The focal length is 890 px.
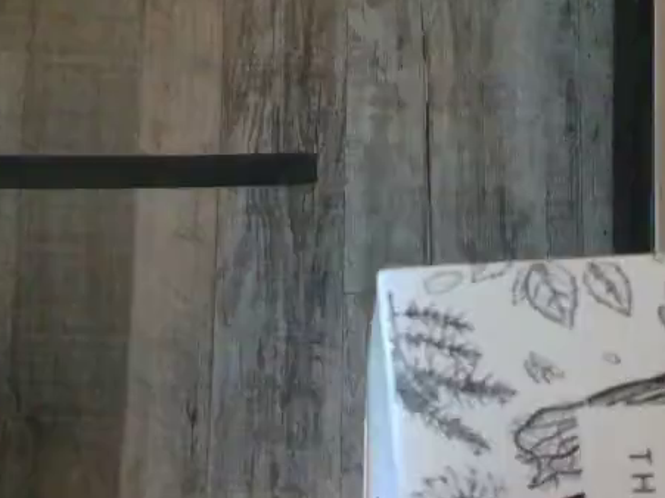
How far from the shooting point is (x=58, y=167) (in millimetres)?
512

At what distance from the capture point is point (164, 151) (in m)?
0.511

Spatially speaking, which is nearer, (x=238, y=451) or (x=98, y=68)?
(x=238, y=451)

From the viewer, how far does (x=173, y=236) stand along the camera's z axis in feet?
1.651

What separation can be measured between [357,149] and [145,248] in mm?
132

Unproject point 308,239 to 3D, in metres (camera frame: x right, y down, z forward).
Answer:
(-0.013, -0.005, 0.499)

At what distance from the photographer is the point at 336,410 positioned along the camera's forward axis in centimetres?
48.5

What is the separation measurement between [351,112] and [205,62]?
0.089 meters

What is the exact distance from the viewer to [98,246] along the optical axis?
0.504m

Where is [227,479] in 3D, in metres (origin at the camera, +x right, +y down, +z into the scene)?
(-0.057, 0.125, 0.483)

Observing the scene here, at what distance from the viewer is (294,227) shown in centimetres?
50.1

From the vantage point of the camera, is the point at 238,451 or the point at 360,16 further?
the point at 360,16

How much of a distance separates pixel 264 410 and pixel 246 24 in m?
0.221

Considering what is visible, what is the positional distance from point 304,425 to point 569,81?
0.805 feet

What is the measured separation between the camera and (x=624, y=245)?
490 millimetres

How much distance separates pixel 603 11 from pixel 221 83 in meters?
0.224

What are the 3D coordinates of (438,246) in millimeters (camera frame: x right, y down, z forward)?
(60, -1, 496)

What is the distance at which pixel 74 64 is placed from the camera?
520 millimetres

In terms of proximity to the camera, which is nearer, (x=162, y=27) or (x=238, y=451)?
(x=238, y=451)

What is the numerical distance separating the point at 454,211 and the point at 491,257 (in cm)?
3.3

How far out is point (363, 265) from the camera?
19.52 inches
